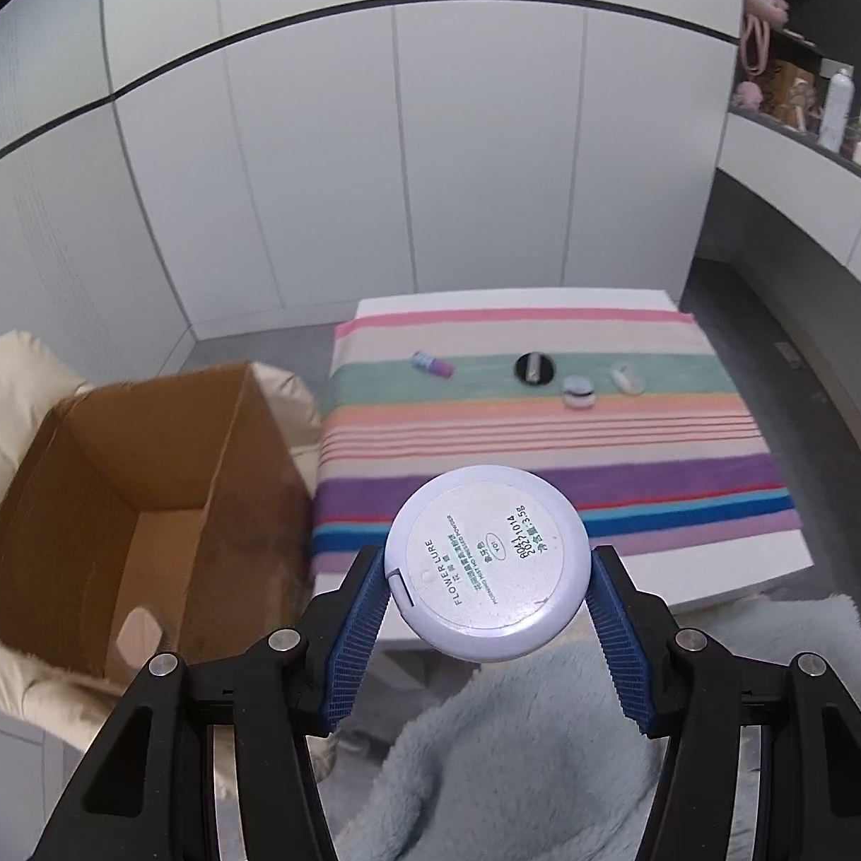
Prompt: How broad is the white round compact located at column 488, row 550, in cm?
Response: ~5.5 cm.

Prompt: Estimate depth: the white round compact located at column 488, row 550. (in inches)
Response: ~4.4 in.

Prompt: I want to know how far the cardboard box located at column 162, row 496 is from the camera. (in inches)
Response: ~17.3 in.

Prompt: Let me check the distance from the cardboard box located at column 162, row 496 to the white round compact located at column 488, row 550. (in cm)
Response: ~52.7 cm.

